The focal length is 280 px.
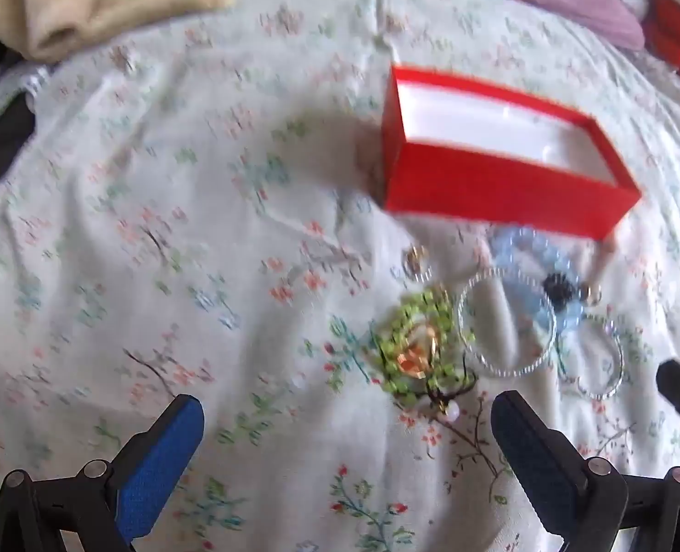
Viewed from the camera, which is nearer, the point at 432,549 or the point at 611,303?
the point at 432,549

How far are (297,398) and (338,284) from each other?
0.064 m

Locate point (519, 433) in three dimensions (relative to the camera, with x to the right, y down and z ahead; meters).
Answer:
(0.053, 0.046, 0.081)

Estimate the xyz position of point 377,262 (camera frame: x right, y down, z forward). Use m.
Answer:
(0.021, -0.007, 0.186)

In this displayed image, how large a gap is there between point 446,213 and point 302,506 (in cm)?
18.4

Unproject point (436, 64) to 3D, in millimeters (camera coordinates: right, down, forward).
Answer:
(94, -214, 280)

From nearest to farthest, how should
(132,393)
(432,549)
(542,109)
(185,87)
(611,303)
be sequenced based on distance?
(432,549) → (132,393) → (611,303) → (542,109) → (185,87)

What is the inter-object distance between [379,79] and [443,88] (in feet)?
0.253

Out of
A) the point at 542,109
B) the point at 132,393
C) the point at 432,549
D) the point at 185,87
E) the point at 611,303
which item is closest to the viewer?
the point at 432,549

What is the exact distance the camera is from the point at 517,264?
7.63 inches

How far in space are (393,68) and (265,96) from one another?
0.108 meters

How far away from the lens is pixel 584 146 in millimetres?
202

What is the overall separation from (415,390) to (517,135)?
18.5cm

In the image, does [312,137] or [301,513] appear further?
[312,137]

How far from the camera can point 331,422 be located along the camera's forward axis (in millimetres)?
148

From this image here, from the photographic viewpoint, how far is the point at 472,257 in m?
0.191

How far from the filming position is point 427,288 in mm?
184

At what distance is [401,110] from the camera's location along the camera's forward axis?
17.1cm

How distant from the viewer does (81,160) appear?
0.787 ft

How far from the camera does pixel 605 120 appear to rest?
274 millimetres

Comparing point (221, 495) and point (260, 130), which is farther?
point (260, 130)

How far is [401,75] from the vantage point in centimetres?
20.3

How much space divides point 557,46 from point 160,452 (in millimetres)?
561
